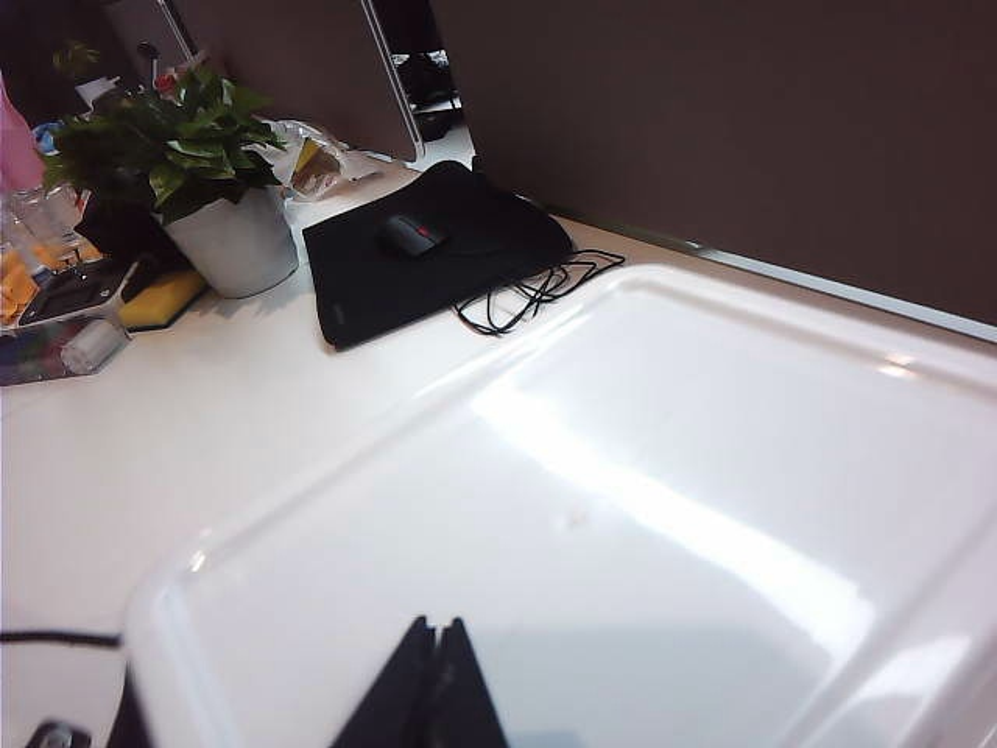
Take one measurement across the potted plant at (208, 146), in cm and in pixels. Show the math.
True size ≈ 17.6 cm
Opposite edges: (162, 221), (244, 90)
Apparent size = √((244 - 162)² + (221 - 90)²) = 155 px
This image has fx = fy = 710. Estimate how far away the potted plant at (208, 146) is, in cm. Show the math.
Distance from the camera = focal length · true size / apparent size = 710 · 17.6 / 155 = 80.6 cm
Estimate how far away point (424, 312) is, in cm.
73.7
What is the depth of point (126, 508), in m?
0.614
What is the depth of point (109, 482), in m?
0.657
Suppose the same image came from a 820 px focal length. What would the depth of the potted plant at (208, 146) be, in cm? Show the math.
Distance from the camera = focal length · true size / apparent size = 820 · 17.6 / 155 = 93.1 cm
